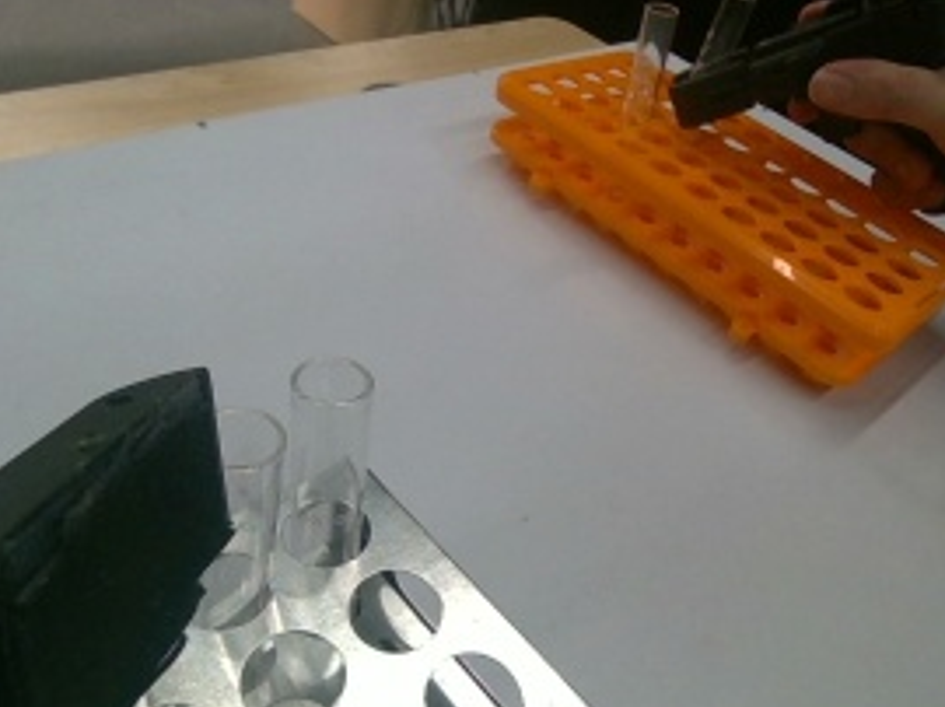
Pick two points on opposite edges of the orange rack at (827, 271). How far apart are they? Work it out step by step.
True size ≈ 23.7 cm
Edges: (503, 83), (911, 328)
Apparent size = √((911 - 503)² + (328 - 83)²) = 476 px
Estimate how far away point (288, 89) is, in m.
0.494
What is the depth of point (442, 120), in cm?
46.5
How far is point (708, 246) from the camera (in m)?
0.372
